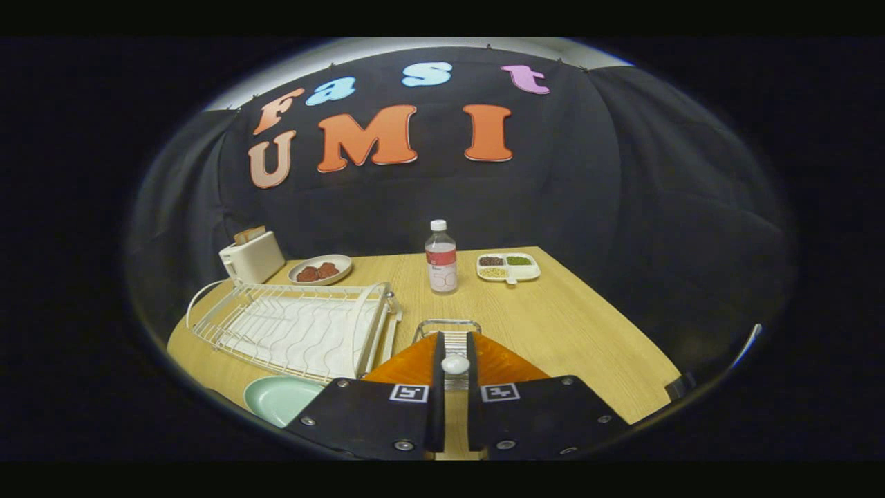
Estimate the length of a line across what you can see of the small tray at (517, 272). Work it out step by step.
Actual size: about 15.8 cm
Edge pixels: (476, 268), (539, 268)
Size in pixels = 539 - 476 = 63 px
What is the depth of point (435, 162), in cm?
64.4
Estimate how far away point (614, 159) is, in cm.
56.9
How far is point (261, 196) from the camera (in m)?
0.639
